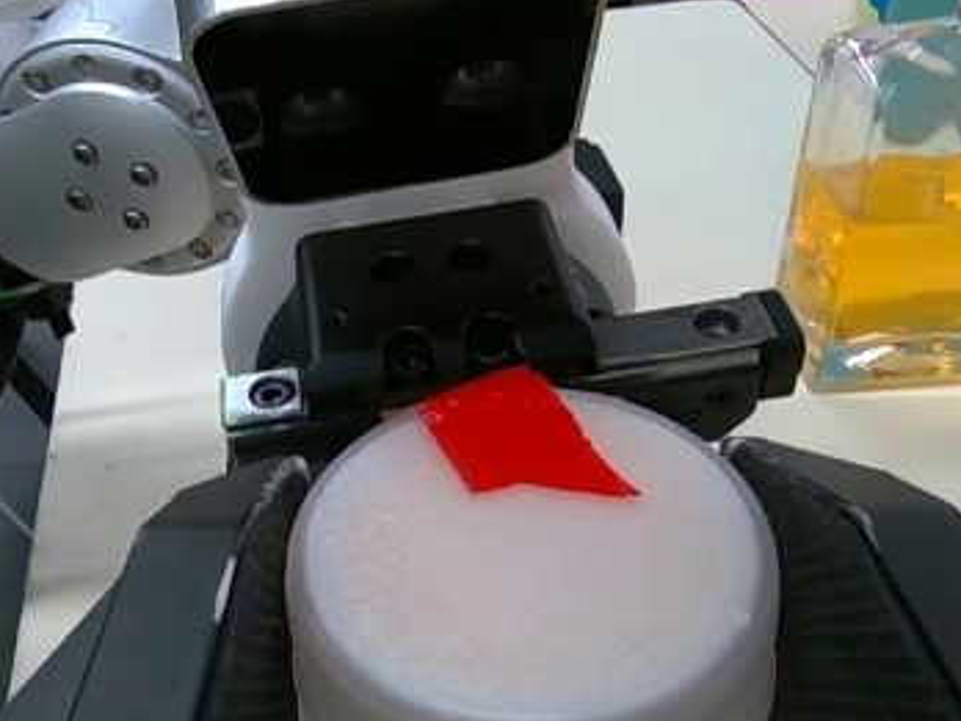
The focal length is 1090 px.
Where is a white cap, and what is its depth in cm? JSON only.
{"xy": [539, 664], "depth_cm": 8.1}
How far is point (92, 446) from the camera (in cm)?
38.9
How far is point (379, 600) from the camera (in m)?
0.086
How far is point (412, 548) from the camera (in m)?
0.089
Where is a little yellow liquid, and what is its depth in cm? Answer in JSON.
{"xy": [926, 261], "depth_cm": 37.7}
